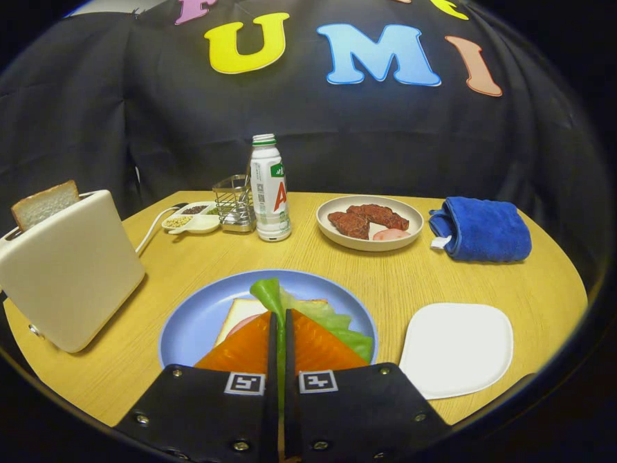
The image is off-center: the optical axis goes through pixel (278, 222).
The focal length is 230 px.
in camera coordinates (x right, y down, z forward), what is the position of the bread slice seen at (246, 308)? use centimetres. -> -3.3, 9.6, 20.7
Assuming the axes x right, y down, z forward, what is the location of the bottle in centimetres relative to the camera? -> -1.9, -9.6, 36.2
